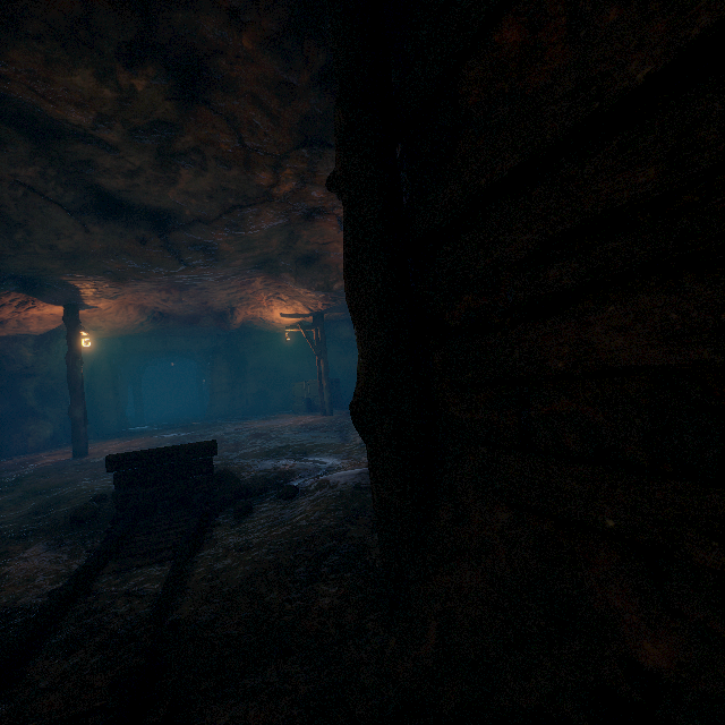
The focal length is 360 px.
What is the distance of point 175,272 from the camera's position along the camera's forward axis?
354 inches

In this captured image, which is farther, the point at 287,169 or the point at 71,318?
the point at 71,318

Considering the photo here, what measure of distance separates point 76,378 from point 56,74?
10035 millimetres

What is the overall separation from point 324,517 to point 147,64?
5058 millimetres

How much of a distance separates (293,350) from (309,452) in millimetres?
17120

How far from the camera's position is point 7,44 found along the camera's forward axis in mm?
3396

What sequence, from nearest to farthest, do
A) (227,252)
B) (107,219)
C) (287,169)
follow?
1. (287,169)
2. (107,219)
3. (227,252)

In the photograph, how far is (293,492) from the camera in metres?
4.46

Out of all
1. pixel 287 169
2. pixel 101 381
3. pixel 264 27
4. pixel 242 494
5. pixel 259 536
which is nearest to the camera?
pixel 259 536

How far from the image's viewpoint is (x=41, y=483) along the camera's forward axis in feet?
22.8

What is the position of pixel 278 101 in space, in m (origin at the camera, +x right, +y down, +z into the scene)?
(-1.05, -3.25, 4.51)

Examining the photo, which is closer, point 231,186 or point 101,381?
point 231,186

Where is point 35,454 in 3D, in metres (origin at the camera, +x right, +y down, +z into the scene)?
(-11.22, 3.17, 12.45)

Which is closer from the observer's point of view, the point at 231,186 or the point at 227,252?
the point at 231,186

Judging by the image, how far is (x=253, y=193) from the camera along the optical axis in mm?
6414

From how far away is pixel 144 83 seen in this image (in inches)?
160

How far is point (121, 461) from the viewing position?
4207 mm

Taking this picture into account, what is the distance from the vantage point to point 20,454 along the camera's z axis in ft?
43.6

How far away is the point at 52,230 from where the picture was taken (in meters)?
6.52

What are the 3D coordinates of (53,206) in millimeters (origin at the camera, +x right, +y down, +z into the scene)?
(-5153, -2600, 6051)

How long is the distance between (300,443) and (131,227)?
5.70 meters

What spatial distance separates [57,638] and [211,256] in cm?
815

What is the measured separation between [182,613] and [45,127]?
19.5 ft
